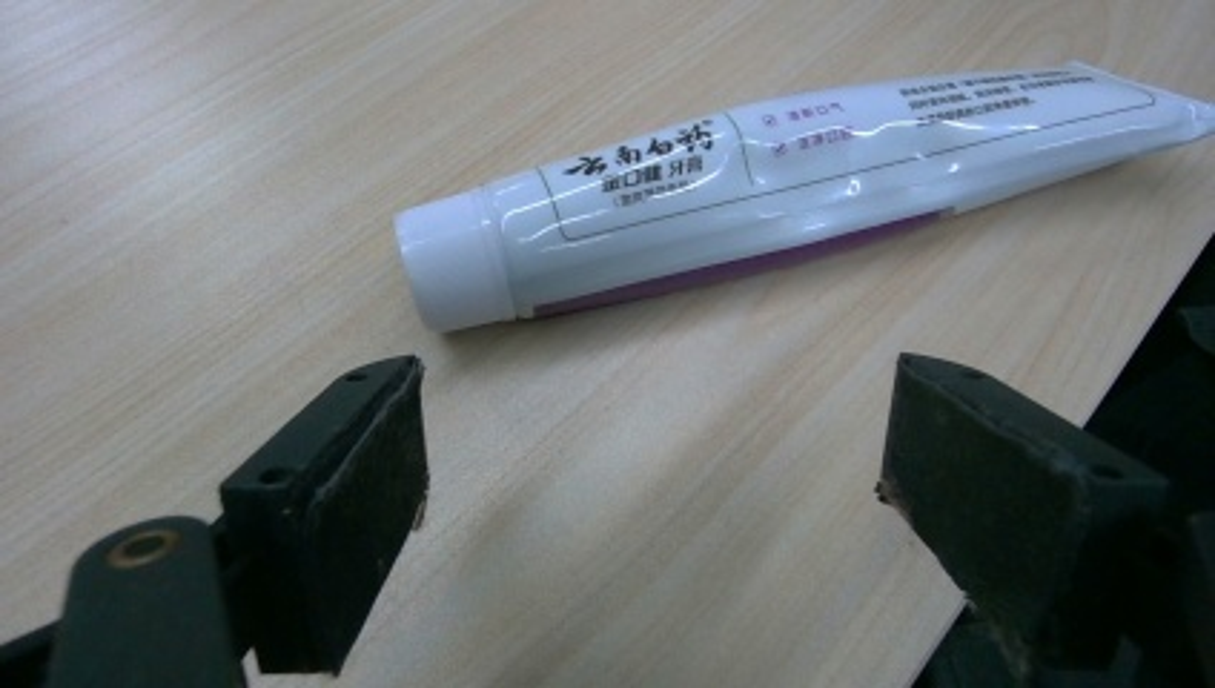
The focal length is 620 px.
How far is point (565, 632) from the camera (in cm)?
11.4
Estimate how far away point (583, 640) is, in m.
0.11
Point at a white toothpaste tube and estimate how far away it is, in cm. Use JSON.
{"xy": [697, 204], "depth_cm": 13.1}
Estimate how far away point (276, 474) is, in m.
0.07
